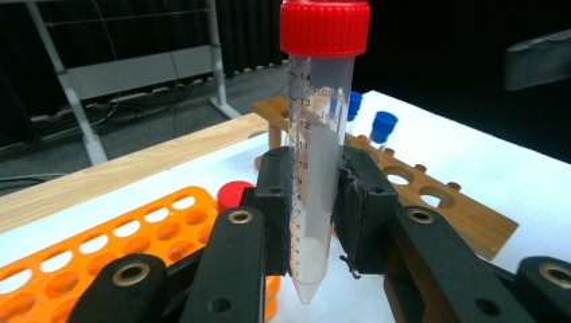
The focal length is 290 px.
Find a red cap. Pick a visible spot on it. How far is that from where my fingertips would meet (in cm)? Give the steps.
Where the fingertips would meet: pixel (310, 181), depth ~ 11.4 cm
Red cap: pixel (323, 28), depth ~ 5.7 cm
Forward = object depth - fingertip depth = 5.7 - 11.4 = -5.7 cm
Right of the fingertips ~ -0.2 cm
Down from the fingertips ~ -3.3 cm
Distance = sqrt(forward**2 + right**2 + down**2) = sqrt((-5.7)**2 + (-0.2)**2 + (-3.3)**2) = 6.6 cm
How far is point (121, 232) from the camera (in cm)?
24.6
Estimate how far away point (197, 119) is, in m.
1.778
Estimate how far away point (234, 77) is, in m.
2.325
